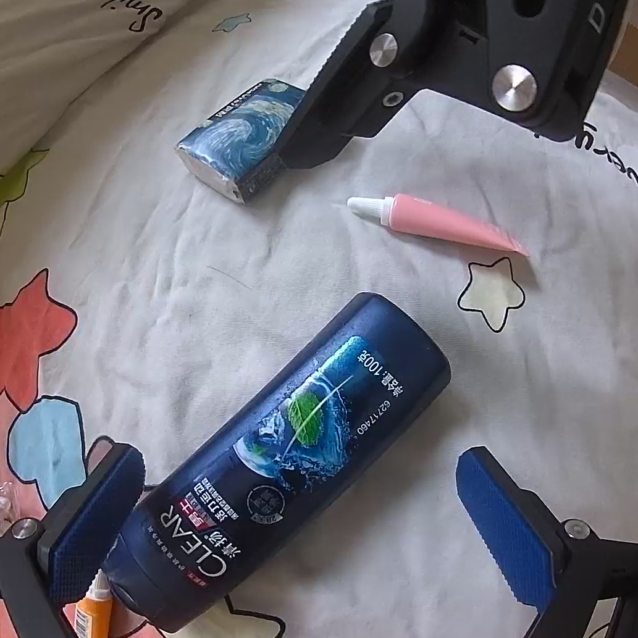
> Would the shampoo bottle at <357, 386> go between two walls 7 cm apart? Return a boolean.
true
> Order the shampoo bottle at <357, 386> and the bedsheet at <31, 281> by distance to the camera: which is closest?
the shampoo bottle
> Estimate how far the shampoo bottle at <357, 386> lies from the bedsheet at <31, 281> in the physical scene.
19.1 cm
